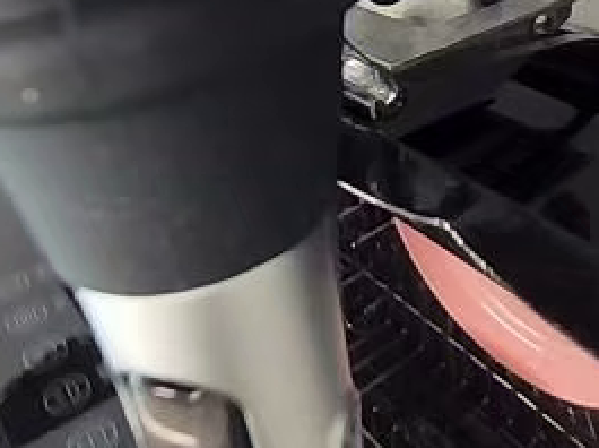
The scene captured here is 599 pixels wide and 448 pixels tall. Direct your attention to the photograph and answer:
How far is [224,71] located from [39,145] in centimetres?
1.7

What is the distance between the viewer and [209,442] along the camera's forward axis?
7.7cm

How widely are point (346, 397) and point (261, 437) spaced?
0.013 m

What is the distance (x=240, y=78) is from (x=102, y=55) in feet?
0.037

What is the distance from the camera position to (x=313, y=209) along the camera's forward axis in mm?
73

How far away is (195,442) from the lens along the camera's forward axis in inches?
3.03

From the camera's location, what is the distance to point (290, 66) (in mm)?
61

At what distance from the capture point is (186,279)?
0.068 m

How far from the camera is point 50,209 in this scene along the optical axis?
6.5 cm

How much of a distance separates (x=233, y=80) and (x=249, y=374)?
0.108 feet

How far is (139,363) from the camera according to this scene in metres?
0.074

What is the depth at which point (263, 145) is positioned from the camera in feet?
0.206

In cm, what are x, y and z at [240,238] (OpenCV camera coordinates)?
(-0.6, 0.1, 6.7)

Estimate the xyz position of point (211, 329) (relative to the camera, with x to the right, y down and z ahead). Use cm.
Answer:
(-0.9, 1.0, 7.1)
